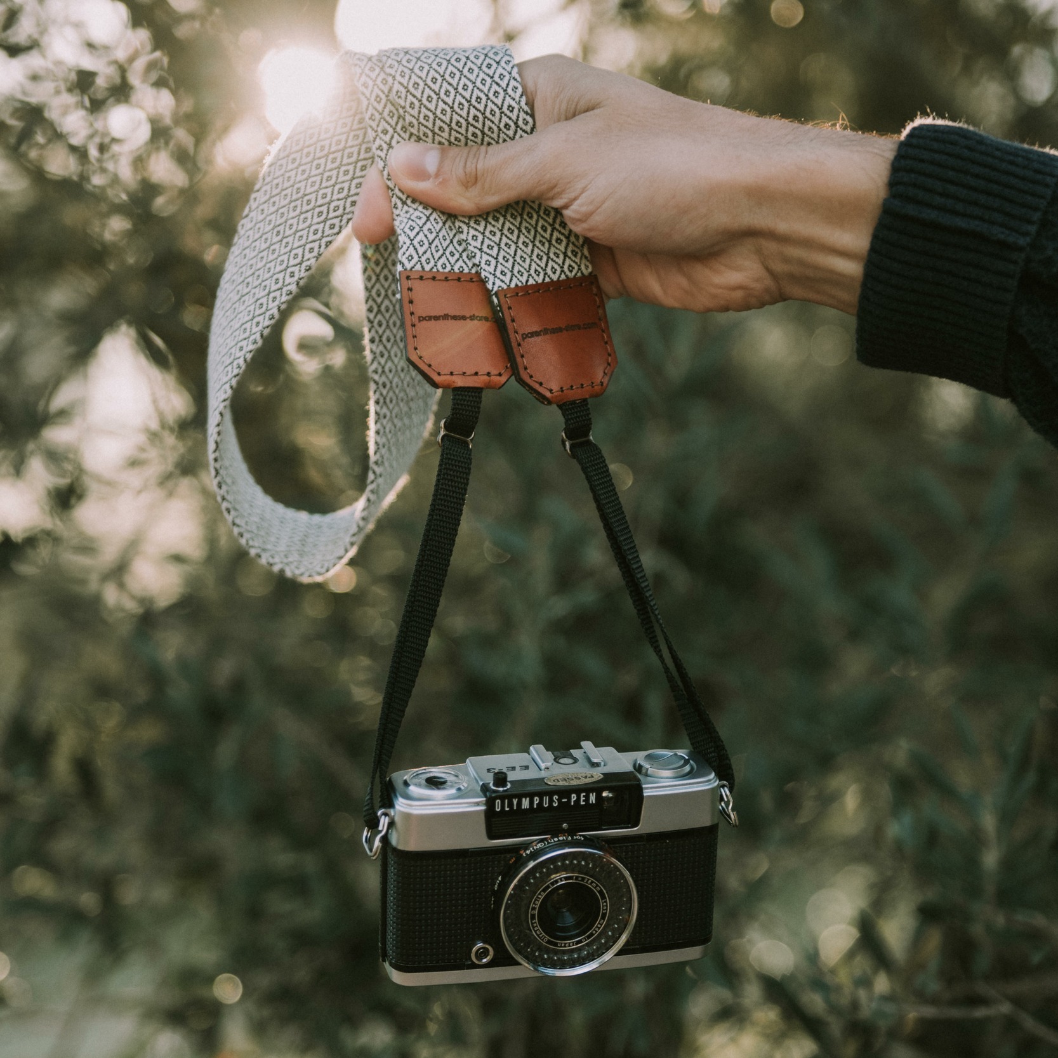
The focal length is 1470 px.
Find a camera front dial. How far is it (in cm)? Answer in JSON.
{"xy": [566, 905], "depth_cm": 52.4}
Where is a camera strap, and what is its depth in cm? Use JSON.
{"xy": [423, 344], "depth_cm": 50.7}
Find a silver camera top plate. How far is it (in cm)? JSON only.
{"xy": [469, 784], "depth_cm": 51.4}
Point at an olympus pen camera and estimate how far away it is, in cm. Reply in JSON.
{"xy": [547, 866], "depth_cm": 50.9}
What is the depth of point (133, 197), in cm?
71.0
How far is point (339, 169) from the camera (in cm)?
54.8
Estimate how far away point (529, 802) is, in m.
0.511
